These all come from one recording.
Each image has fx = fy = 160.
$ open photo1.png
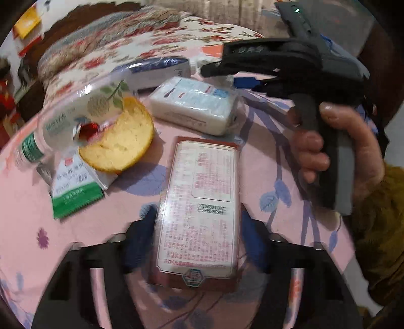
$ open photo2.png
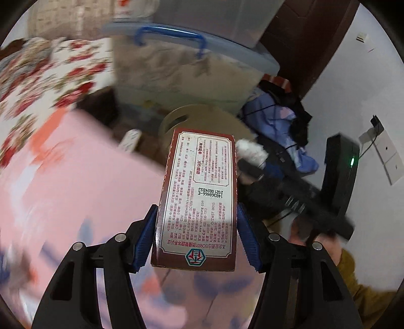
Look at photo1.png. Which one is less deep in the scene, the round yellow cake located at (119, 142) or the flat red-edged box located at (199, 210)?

the flat red-edged box

